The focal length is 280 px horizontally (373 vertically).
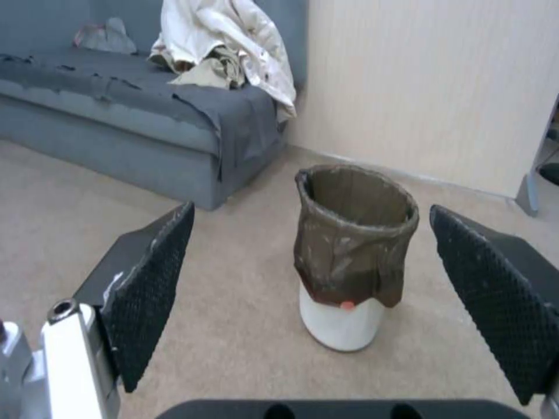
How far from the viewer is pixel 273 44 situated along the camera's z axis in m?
1.22

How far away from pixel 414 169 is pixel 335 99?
474 mm

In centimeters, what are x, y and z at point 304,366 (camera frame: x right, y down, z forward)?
(4.8, 22.8, 56.9)

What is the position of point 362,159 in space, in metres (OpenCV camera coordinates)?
(0.431, -0.210, 1.496)

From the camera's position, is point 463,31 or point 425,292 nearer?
point 425,292

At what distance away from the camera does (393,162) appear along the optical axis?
4.769ft

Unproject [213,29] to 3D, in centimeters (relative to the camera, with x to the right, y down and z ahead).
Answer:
(-27.6, -57.2, 117.9)

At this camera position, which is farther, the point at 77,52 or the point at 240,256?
the point at 77,52

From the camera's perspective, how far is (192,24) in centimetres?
124.8

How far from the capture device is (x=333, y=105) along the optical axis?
145.8 cm

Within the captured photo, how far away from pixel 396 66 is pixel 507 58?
1.418ft

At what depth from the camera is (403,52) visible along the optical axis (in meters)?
1.30

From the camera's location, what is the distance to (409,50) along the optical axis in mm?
1291

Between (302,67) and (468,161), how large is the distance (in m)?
0.86

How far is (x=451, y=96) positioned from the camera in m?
1.29

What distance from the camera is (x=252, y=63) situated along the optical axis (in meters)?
1.17

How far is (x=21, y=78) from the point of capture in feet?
3.68

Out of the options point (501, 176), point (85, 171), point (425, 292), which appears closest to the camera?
point (425, 292)

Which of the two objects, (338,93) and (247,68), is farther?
(338,93)

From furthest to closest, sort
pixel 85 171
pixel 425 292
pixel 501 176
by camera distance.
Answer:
pixel 501 176
pixel 85 171
pixel 425 292

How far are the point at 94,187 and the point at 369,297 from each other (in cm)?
99.6

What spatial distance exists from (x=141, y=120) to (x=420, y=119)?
3.964 feet

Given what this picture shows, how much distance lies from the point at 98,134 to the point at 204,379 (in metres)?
0.90
